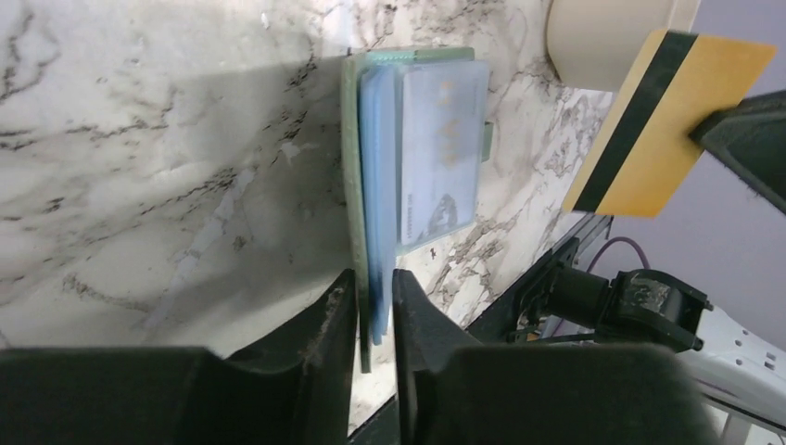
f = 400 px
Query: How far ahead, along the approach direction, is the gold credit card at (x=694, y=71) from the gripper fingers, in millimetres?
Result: Approx. 63 mm
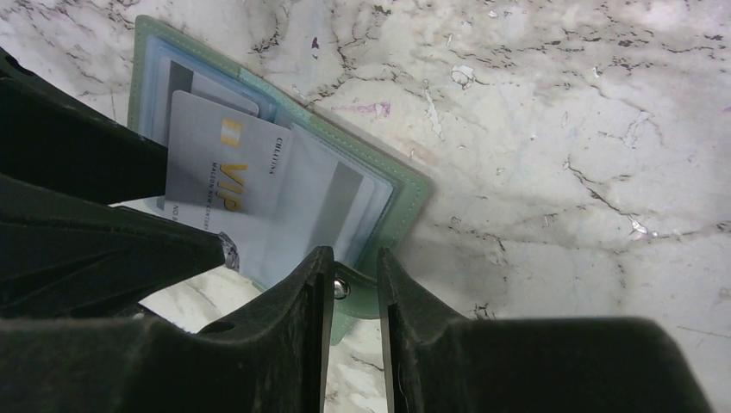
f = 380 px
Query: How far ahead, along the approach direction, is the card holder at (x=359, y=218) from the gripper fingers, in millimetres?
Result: Approx. 23 mm
